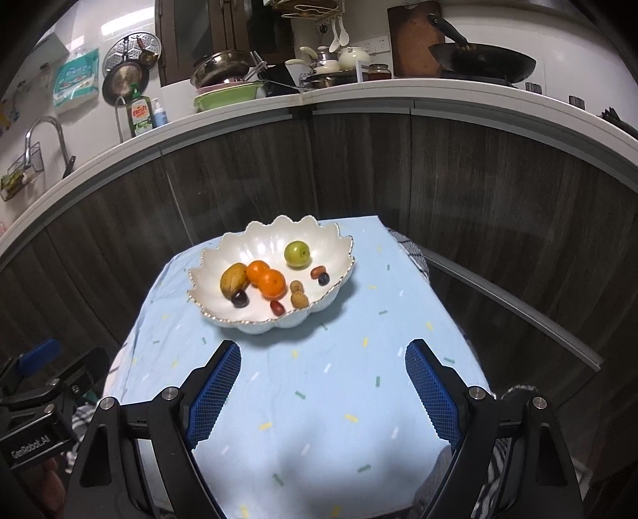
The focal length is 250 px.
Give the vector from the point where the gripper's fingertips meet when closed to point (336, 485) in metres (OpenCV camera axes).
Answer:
(0.013, 0.174, 0.050)

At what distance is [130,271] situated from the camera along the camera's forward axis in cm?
53.8

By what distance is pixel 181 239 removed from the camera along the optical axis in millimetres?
610

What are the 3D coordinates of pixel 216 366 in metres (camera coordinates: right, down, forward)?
(-0.043, 0.037, 0.088)

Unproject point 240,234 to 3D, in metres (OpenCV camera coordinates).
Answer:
(-0.171, -0.084, 0.489)

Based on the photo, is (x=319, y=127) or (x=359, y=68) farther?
(x=359, y=68)

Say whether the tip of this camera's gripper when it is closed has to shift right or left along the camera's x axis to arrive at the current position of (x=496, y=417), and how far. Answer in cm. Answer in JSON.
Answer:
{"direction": "right", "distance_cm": 5.5}

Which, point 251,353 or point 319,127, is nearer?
point 251,353

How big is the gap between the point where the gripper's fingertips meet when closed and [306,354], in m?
0.20

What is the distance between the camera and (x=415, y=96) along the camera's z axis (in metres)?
0.35

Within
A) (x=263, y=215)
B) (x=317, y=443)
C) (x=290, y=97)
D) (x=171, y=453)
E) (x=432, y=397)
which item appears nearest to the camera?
(x=171, y=453)

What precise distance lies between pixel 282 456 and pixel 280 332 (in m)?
0.18

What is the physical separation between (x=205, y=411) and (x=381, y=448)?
215mm

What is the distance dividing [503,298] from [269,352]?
0.47m

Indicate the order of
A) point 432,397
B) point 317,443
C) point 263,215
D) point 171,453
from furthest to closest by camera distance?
point 263,215
point 317,443
point 432,397
point 171,453

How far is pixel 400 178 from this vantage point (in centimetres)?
51.2

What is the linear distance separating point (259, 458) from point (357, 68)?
1.23 meters

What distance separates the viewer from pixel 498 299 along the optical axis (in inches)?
16.81

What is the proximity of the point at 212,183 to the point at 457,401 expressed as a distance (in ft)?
2.29

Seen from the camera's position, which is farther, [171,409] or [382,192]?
[382,192]

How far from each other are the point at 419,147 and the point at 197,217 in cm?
58.8

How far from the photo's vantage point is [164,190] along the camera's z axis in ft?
1.70

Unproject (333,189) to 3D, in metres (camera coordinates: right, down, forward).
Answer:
(0.034, -0.268, 0.736)

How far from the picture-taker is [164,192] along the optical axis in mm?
519

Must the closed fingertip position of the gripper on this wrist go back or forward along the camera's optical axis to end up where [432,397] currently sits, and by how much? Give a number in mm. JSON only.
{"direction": "back", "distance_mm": 50}

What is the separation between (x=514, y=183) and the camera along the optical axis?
30.3 cm

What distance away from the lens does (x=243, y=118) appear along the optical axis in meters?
0.55
